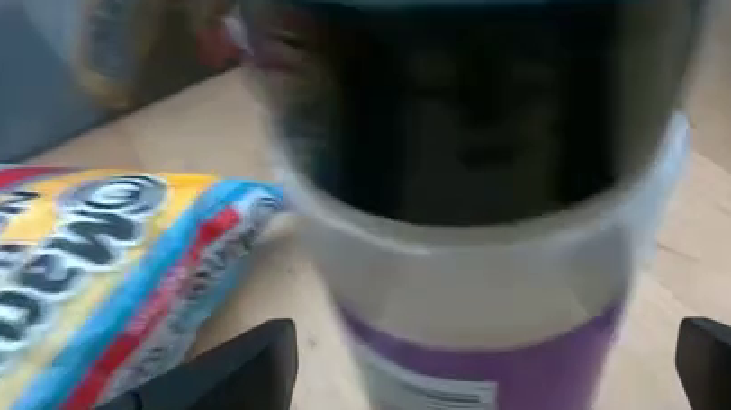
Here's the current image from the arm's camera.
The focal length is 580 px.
- the bottle seen at (479, 409) from gripper fingertips (cm): 3.0
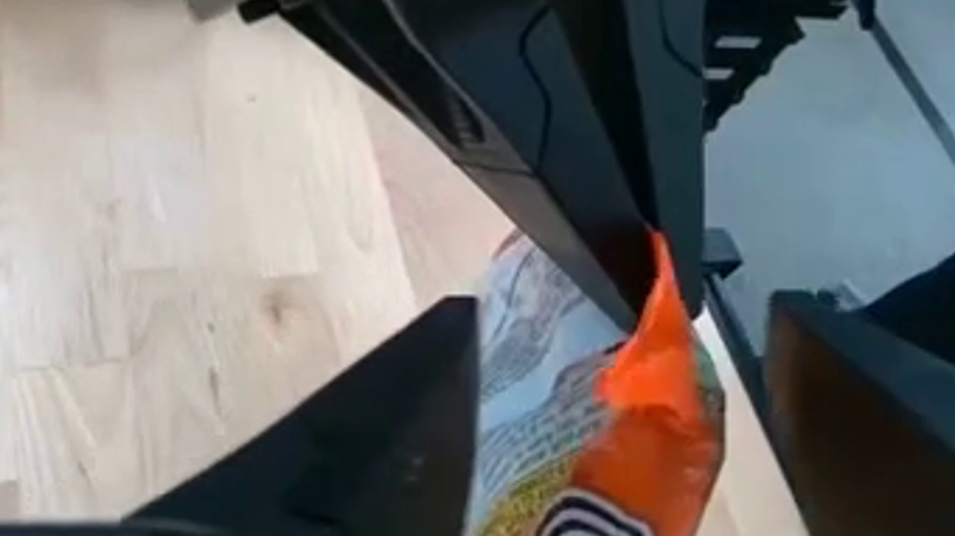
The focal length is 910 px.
- the orange snack bag seen at (596, 523) from gripper fingertips (cm): 2.4
